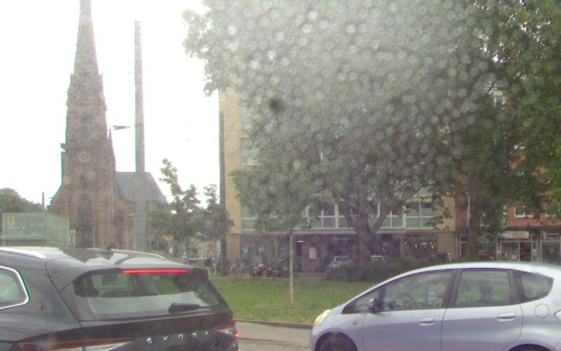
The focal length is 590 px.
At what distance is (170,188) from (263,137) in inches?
427

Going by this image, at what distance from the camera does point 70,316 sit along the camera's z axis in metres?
3.43

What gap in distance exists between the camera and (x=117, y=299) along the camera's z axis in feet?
12.6

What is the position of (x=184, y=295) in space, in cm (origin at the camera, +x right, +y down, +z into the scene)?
(-73, 88, 457)

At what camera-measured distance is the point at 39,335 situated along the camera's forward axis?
3.40m

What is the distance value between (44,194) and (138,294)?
7503 cm

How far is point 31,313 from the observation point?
3.65 meters

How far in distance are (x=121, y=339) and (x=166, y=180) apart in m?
26.4

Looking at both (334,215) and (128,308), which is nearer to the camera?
(128,308)

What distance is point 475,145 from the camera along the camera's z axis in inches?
1022

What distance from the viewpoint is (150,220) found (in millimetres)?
28449

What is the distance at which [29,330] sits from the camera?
353 cm

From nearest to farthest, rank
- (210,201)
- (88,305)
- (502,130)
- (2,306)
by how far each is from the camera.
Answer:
(88,305) < (2,306) < (502,130) < (210,201)

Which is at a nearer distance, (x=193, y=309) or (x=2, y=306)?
(x=193, y=309)

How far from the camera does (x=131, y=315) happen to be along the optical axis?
12.1ft

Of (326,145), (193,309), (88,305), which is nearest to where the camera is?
(88,305)

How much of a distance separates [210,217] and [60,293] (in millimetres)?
34709

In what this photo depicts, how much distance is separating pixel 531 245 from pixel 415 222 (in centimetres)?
1220

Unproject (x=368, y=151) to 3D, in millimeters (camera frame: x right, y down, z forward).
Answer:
(4575, -1213, 30855)

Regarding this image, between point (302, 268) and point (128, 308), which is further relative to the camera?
point (302, 268)

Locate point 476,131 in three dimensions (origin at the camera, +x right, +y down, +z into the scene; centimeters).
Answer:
(1008, -221, 3017)

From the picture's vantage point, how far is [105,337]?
3511mm

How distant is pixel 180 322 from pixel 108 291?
0.49 m
